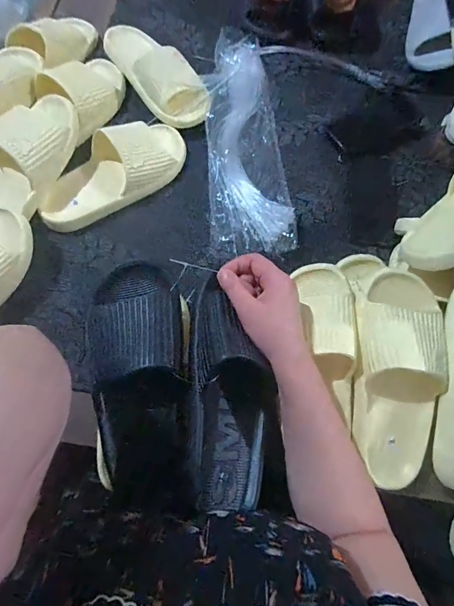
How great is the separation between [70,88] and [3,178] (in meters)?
0.18

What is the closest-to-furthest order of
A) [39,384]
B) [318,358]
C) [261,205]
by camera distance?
1. [39,384]
2. [318,358]
3. [261,205]

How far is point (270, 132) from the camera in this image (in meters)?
0.62

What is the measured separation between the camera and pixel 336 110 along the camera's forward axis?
64.2 cm

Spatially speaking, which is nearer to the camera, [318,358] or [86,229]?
[318,358]

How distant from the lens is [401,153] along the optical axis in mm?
613

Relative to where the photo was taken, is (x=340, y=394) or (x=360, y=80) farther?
(x=360, y=80)

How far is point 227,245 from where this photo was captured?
542 mm

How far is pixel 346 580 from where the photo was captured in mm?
235

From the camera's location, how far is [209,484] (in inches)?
13.96

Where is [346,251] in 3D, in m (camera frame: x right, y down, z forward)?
(0.185, -0.080, 0.550)

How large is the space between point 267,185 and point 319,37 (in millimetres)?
353

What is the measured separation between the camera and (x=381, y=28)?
2.306 feet

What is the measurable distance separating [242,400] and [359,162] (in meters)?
0.46

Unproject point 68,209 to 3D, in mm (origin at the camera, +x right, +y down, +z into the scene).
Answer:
(-238, -141, 539)

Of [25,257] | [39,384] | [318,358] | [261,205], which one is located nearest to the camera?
[39,384]

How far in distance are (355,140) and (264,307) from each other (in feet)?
1.42

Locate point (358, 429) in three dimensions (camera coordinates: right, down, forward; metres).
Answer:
(0.155, 0.150, 0.422)

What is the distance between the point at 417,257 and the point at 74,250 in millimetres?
470

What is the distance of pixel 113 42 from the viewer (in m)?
0.62

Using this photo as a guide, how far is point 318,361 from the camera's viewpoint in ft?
1.40

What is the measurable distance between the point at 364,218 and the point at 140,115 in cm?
42.4

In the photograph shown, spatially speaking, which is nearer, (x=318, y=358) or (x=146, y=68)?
(x=318, y=358)
